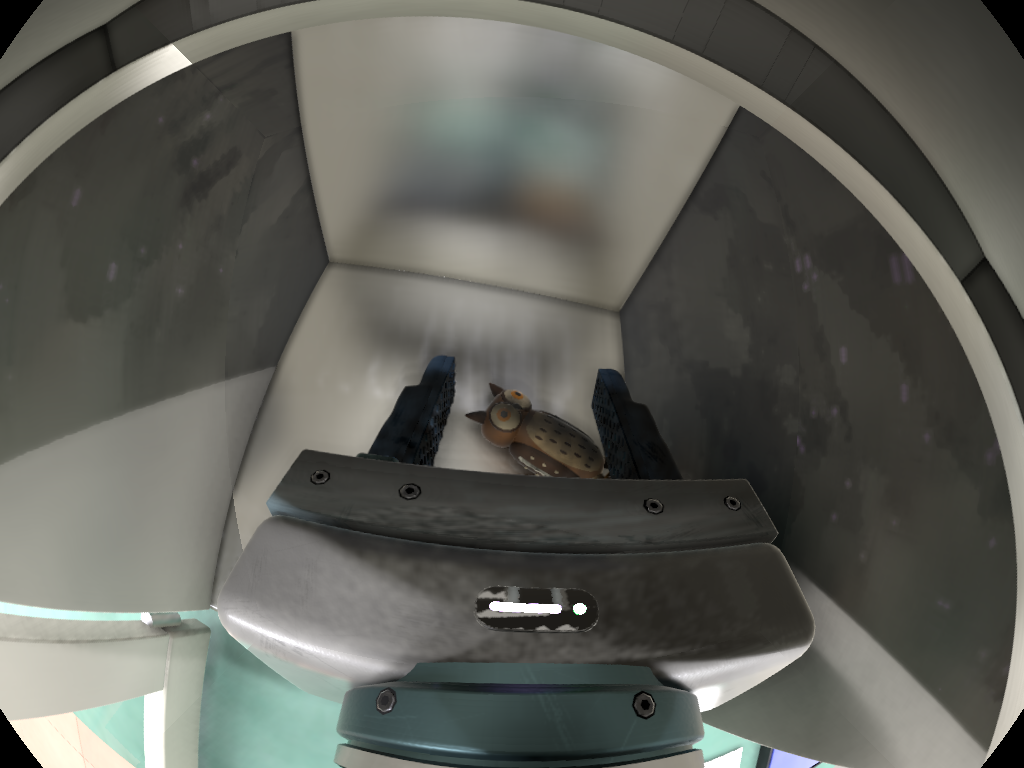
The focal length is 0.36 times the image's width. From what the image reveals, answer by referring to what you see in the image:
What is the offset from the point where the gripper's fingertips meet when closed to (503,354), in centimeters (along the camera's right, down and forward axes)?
(-1.1, -1.5, 3.3)

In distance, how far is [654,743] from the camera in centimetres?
2.6

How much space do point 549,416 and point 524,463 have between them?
2.4cm

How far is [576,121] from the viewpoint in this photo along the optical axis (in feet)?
0.41

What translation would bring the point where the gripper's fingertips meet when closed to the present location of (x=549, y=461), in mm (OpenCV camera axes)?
(10, 34, -12)

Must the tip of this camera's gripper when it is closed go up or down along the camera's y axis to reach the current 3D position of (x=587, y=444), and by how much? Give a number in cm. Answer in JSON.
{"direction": "down", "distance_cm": 2.8}

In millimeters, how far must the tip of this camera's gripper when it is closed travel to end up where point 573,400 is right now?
39

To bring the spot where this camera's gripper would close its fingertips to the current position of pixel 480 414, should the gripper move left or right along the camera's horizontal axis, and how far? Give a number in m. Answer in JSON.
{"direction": "left", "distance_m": 0.020}

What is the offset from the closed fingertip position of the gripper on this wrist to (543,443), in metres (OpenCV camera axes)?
(0.007, 0.026, -0.010)

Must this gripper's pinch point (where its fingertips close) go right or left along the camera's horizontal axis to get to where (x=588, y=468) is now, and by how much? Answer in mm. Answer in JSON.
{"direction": "right", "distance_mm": 27}

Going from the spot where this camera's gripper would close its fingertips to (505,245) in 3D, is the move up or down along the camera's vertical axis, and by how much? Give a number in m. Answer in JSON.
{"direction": "up", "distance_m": 0.075}

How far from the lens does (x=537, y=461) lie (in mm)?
154

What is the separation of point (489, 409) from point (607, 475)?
0.196 ft

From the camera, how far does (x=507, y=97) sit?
0.12m

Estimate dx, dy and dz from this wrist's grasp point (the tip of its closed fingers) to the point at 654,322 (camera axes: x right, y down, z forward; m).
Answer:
(0.067, -0.030, 0.011)

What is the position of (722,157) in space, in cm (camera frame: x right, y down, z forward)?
(9.0, -9.7, 11.7)

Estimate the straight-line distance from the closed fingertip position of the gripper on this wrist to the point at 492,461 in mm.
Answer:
40

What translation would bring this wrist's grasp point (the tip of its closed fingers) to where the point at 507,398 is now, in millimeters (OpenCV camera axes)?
(-8, 7, -4)

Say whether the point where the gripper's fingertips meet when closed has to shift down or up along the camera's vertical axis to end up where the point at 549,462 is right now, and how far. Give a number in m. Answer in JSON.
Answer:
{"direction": "down", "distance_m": 0.034}

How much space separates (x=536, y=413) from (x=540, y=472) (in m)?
0.03
